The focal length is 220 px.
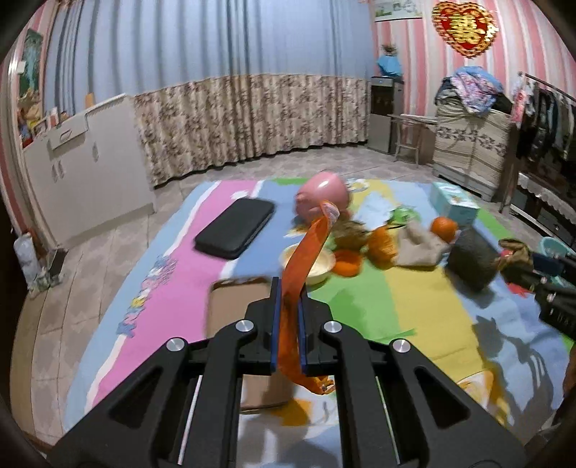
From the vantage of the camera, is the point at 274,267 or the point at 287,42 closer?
the point at 274,267

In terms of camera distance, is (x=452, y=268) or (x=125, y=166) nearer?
(x=452, y=268)

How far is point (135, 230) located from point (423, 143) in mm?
3010

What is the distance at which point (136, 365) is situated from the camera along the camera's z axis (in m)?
0.15

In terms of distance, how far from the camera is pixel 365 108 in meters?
2.60

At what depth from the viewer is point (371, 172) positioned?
1957 millimetres

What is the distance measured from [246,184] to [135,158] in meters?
1.28

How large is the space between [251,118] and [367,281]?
2258mm

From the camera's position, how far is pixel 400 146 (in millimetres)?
2310

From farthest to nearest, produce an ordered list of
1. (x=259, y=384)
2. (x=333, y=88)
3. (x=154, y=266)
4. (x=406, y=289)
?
(x=333, y=88), (x=154, y=266), (x=406, y=289), (x=259, y=384)

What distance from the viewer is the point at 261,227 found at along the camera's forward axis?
347mm

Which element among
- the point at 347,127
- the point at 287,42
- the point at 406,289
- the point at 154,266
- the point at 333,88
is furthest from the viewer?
the point at 347,127

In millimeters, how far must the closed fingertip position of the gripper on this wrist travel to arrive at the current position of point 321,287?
124

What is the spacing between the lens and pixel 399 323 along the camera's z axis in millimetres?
193

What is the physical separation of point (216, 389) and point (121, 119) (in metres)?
1.64

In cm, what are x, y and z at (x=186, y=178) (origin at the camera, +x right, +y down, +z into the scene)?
(-102.3, -51.2, 204.5)

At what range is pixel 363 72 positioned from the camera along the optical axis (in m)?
2.33

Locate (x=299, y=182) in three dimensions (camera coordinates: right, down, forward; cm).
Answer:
(2.6, -10.5, 49.6)

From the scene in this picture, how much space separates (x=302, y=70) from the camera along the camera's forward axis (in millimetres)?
2051

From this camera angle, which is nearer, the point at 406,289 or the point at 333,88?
the point at 406,289

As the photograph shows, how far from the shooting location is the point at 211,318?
20.8cm

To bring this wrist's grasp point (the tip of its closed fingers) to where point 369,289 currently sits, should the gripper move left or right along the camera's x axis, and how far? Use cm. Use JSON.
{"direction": "right", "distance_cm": 9.4}

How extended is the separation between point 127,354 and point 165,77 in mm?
2203

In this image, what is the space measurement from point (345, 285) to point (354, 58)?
3.09 meters

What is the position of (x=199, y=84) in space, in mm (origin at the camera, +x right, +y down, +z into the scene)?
(-833, -1355, 1647)

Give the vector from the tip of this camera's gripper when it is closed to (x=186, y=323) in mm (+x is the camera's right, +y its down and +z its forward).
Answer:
(-105, 64, 68)

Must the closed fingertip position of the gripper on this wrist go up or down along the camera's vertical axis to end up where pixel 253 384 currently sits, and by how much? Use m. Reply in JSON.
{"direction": "down", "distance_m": 0.096}
